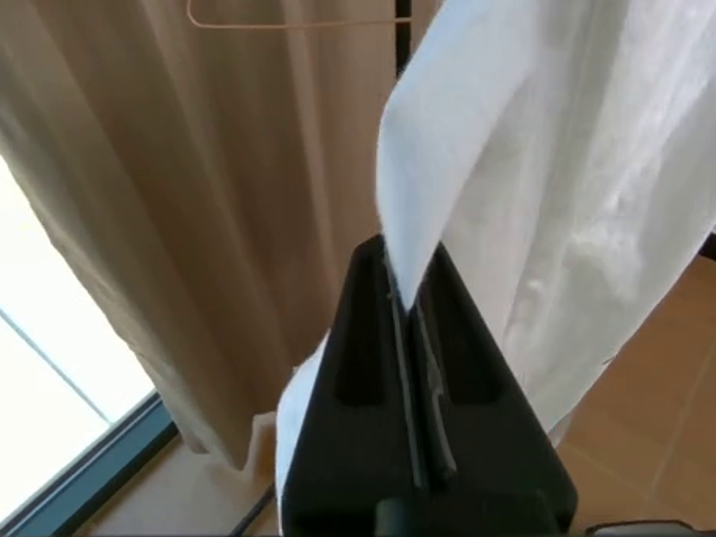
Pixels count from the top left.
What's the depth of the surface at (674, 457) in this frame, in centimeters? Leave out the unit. 112.0
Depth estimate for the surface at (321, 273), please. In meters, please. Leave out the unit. 1.132
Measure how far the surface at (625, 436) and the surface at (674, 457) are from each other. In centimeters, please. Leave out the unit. 10.2
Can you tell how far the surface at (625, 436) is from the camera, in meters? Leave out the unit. 1.165
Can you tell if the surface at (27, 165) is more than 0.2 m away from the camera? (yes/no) yes
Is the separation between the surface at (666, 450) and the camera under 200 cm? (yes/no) yes
